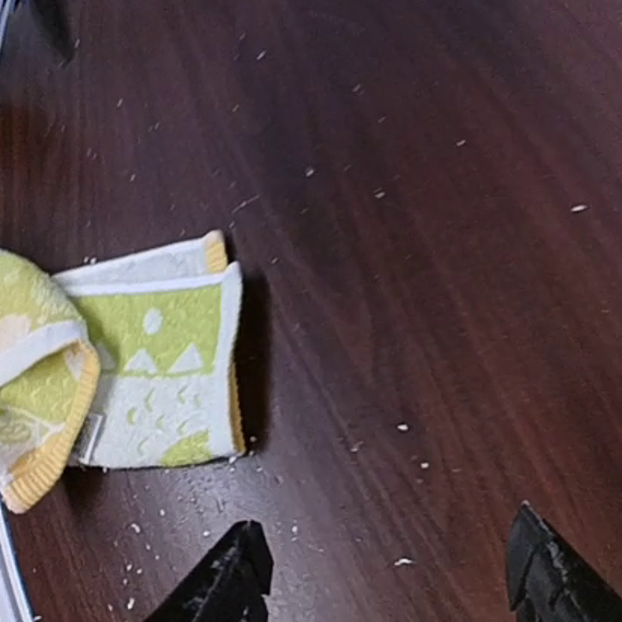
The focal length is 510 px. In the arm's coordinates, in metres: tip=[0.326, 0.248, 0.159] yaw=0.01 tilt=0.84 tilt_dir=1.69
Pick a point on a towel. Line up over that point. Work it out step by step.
Towel: pixel (106, 359)
Spot straight below the gripper: (428, 513)
Error right in the picture ≈ -0.188 m
Error up in the picture ≈ 0.080 m
Picture right, in the arm's axes = (cos(yaw), sin(yaw)) = (cos(0.01), sin(0.01)) = (1.000, 0.010)
Picture up, in the arm's axes = (-sin(yaw), cos(yaw)) = (-0.010, 1.000)
Move = error right * picture right + error up * picture up = -0.188 * (1.000, 0.010) + 0.080 * (-0.010, 1.000) = (-0.189, 0.078) m
Target = tip + move = (0.326, 0.248) + (-0.189, 0.078) = (0.137, 0.326) m
Distance to move = sqrt((-0.189)^2 + 0.078^2) = 0.204 m
Already lined up (within 0.02 m)? 0.204 >= 0.02, so no
